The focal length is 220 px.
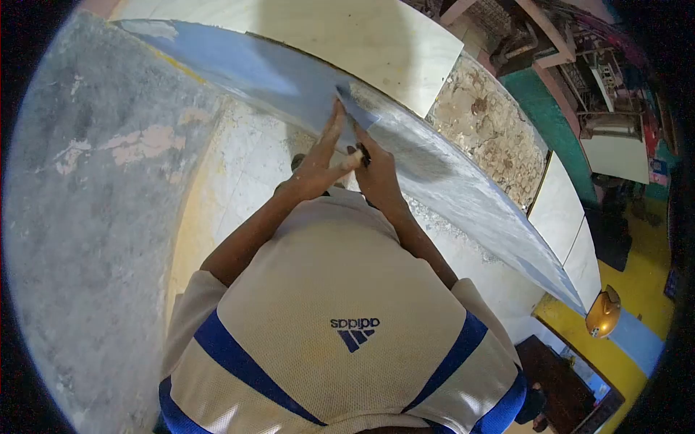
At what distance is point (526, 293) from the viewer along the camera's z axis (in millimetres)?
1842

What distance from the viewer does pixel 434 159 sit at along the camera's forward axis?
0.43m

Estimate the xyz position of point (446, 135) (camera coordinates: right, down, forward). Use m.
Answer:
(0.154, -0.126, 0.296)

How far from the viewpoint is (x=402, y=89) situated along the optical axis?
0.878 ft

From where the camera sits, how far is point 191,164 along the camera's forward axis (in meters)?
1.24

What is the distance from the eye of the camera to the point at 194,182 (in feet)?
4.52

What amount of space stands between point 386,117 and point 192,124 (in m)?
1.22

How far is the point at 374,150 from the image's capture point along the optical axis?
1.148ft

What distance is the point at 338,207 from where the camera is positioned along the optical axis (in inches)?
17.52

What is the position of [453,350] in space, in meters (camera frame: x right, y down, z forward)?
(0.099, 0.120, 0.159)

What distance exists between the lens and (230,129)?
1339 millimetres

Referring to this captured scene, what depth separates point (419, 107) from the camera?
0.901 feet

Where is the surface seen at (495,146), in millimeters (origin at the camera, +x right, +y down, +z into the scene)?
(260, -125, 307)
